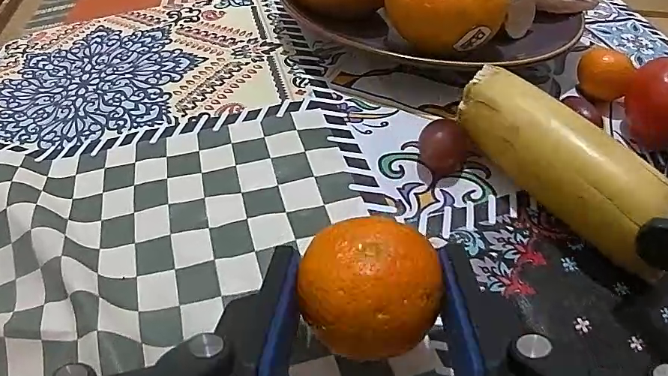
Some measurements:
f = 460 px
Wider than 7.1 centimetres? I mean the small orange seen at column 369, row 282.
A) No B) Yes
A) No
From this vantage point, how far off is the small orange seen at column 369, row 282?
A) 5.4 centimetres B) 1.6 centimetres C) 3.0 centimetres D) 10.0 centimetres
D) 10.0 centimetres
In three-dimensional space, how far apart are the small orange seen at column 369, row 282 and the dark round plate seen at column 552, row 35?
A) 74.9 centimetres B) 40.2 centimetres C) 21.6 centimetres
C) 21.6 centimetres
